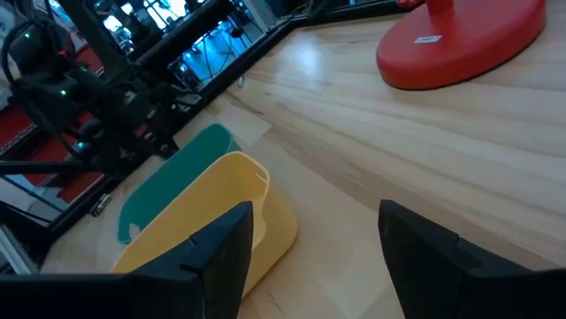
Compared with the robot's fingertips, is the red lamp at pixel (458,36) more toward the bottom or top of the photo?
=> The red lamp at pixel (458,36) is closer to the top edge than the robot's fingertips.
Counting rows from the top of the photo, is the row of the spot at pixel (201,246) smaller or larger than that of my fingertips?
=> The row number is larger for the spot at pixel (201,246).
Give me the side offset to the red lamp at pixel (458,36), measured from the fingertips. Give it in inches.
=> That's 5.6 in right.
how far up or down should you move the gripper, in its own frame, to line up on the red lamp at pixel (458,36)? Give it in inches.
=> It's 2.8 in up.
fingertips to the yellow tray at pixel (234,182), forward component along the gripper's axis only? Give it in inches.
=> 6.3 in ahead.
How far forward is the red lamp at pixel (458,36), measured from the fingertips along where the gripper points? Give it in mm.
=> 181 mm or so.
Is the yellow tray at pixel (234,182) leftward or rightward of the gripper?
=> From what I can see, left.
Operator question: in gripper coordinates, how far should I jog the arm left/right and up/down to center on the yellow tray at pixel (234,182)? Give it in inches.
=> Go 2.4 in left and 2.5 in down.
